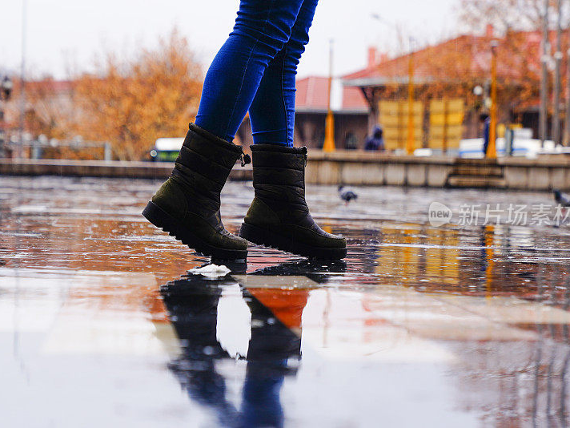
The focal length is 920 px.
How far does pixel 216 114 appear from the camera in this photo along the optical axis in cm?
325

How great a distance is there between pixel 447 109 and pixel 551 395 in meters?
22.3

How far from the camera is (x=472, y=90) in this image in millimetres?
50303

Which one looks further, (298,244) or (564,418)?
(298,244)

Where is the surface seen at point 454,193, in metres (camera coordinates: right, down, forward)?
(2.89, -0.35, 15.59)

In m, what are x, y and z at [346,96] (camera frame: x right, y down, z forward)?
(4.31, -8.25, 64.37)

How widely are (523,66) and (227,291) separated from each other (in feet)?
155

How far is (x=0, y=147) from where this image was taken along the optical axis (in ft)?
106

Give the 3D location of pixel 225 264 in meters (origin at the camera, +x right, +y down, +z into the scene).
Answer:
(-0.20, 0.17, 3.11)

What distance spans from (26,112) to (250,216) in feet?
240

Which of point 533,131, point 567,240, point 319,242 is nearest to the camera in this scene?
point 319,242

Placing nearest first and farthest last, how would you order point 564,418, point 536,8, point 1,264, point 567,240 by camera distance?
point 564,418 < point 1,264 < point 567,240 < point 536,8

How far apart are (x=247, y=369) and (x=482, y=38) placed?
47046mm

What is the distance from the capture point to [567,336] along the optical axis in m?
1.95

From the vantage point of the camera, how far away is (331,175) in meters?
20.6

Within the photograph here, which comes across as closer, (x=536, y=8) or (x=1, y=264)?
(x=1, y=264)

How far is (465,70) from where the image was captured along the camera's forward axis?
49366 mm

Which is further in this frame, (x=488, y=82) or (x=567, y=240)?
(x=488, y=82)

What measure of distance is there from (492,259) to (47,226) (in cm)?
232

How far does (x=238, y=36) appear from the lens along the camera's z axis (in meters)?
3.31

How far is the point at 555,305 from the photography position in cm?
239

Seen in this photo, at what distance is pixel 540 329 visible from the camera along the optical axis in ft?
6.64

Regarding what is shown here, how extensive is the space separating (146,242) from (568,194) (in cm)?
1463
